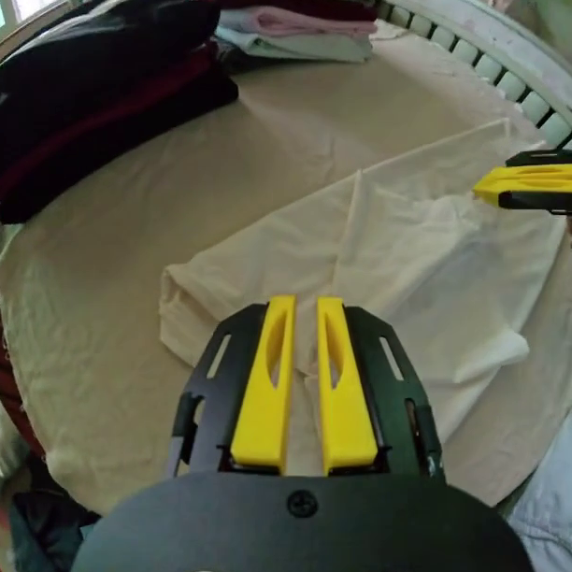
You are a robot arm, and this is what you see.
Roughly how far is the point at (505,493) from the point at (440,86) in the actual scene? 86.1 centimetres
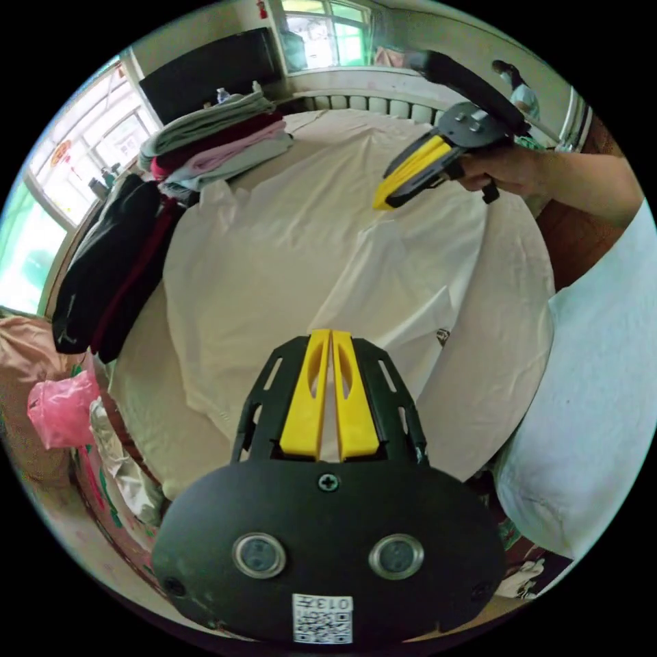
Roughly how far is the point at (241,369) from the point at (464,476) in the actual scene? 35.5 centimetres
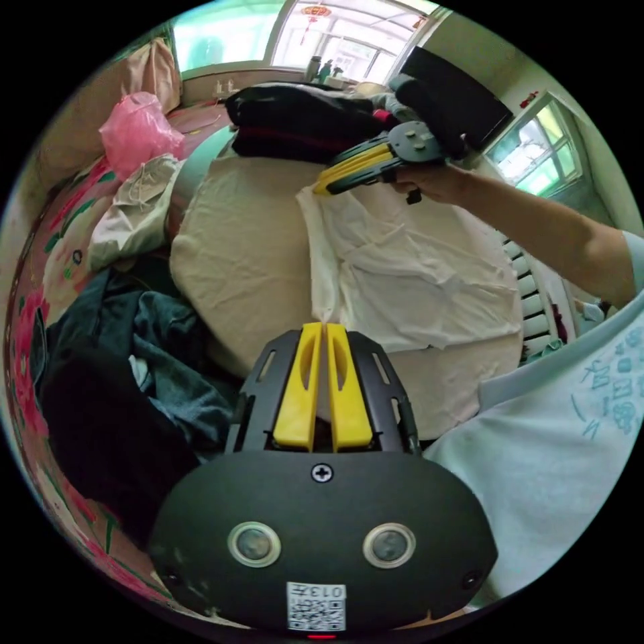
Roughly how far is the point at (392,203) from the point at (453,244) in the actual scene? 24.9 centimetres
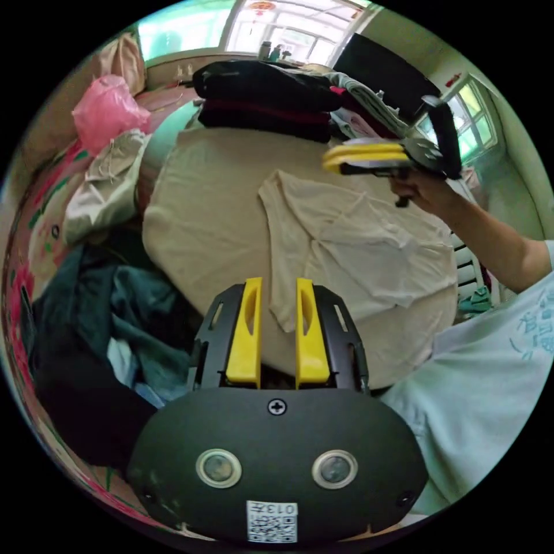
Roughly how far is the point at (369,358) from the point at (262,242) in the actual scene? 30.5 centimetres
